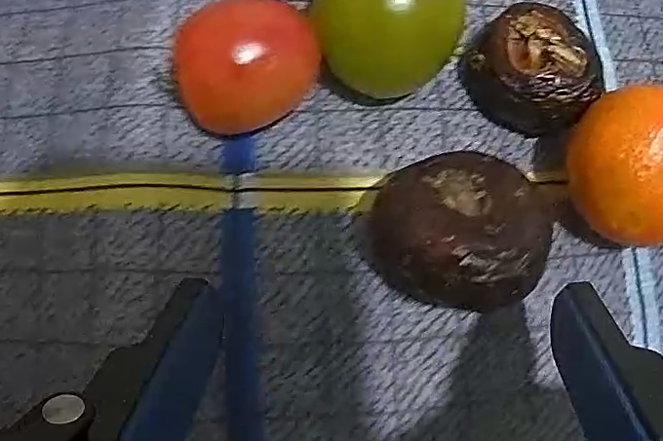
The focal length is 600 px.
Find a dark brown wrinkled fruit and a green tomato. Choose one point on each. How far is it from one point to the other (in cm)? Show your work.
Dark brown wrinkled fruit: pixel (459, 227), depth ≈ 11.9 cm
Green tomato: pixel (389, 16), depth ≈ 13.2 cm
Difference in the image plane ≈ 4.7 cm
Depth difference = 13.2 - 11.9 = 1.3 cm
Distance = sqrt(difference in the image plane^2 + depth difference^2) = sqrt(4.7^2 + 1.3^2) = 4.9 cm
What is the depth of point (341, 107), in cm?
15.3
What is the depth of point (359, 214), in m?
0.14
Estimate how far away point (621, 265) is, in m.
0.15
